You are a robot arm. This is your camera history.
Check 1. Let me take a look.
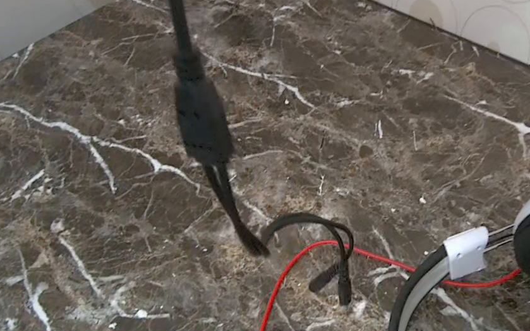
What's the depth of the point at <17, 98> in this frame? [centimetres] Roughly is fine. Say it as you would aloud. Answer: sixty-three centimetres
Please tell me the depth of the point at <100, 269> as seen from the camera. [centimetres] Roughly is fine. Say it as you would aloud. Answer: forty-three centimetres
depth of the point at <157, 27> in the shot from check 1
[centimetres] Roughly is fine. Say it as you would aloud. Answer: sixty-eight centimetres
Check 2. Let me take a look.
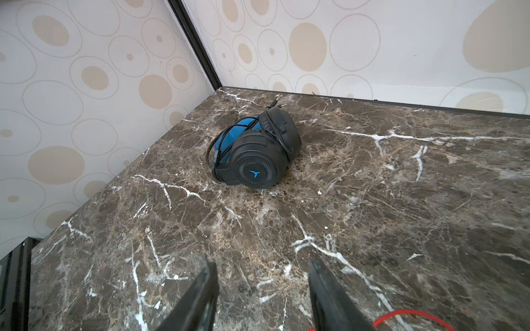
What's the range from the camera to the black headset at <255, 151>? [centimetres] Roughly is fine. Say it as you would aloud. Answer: twenty-nine centimetres
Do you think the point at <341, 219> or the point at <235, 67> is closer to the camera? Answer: the point at <341, 219>
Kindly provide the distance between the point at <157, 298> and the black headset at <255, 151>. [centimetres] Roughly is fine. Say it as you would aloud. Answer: twenty-six centimetres
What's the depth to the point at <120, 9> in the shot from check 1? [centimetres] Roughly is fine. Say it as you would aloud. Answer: seventy-three centimetres
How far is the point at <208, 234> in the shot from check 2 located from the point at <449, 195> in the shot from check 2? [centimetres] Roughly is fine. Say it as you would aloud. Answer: thirty-six centimetres
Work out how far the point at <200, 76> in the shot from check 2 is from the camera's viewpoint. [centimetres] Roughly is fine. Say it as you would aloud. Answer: seventy-five centimetres
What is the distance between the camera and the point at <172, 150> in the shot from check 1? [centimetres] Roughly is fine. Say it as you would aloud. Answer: fifty-one centimetres
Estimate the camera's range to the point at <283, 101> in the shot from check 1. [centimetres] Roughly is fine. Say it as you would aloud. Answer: fifty-three centimetres
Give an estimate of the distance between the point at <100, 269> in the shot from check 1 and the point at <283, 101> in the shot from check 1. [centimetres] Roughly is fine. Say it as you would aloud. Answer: twenty-five centimetres
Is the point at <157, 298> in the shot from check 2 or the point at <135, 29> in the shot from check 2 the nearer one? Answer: the point at <157, 298> in the shot from check 2
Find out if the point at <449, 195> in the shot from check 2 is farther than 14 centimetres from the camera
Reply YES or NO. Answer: YES
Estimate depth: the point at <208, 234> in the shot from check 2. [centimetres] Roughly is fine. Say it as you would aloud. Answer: thirty-three centimetres
